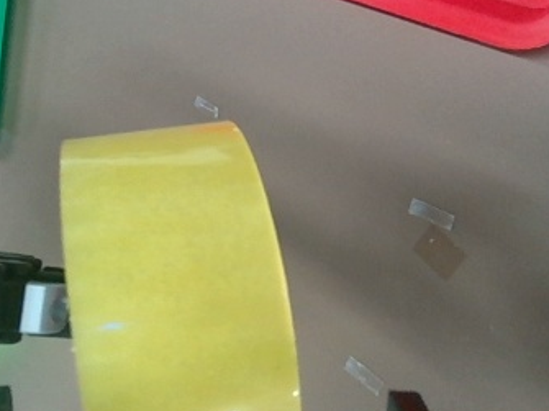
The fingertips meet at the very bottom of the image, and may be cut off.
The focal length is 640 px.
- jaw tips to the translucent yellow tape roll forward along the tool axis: 1.7 cm
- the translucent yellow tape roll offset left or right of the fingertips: Left by 0.7 cm
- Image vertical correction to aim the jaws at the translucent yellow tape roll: Up
